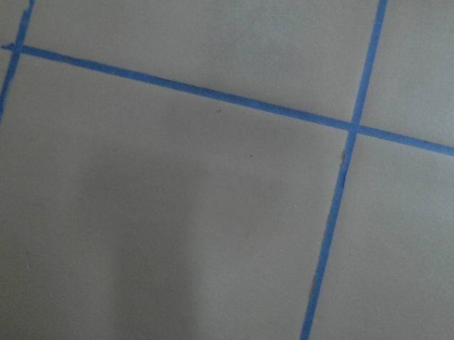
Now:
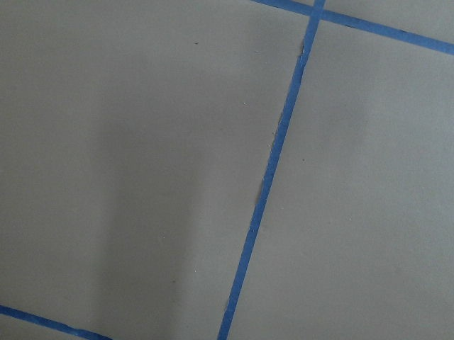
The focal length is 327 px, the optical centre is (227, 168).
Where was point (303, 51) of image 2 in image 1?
[344, 160]
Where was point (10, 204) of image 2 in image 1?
[75, 309]
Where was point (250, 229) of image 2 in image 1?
[306, 321]
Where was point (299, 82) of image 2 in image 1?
[342, 187]
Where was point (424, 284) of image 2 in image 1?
out of view
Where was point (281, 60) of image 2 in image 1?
[326, 168]
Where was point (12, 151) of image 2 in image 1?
[79, 258]
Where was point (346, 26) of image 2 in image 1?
[379, 138]
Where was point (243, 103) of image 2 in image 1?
[295, 207]
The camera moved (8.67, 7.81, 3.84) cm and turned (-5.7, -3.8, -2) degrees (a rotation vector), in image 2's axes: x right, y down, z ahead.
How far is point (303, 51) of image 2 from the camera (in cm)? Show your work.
Same point in image 1: (344, 160)
Lens distortion: small
With the camera's turn undone = (344, 160) rotated by (5.7, 3.8, 2) degrees = (371, 131)
Parallax in y = 131 - 51 = 80 px
Pixels from centre = 131 - 168 = -37 px
Depth = (focal length * move down - pixels from centre * move ahead) / parallax = (327 * 7.81 - (-37) * 3.84) / 80 = (2553.87 - (-142.08)) / 80 = 2695.95 / 80 = 33.7 cm
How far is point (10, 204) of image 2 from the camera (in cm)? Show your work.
Same point in image 1: (75, 309)
Lens distortion: small
With the camera's turn undone = (75, 309) rotated by (5.7, 3.8, 2) degrees = (101, 264)
Parallax in x = 101 - 10 = 91 px
Pixels from centre = 101 - 227 = -126 px
Depth = (focal length * move right - pixels from centre * move ahead) / parallax = (327 * 8.67 - (-126) * 3.84) / 91 = (2835.09 - (-483.84)) / 91 = 3318.93 / 91 = 36.5 cm
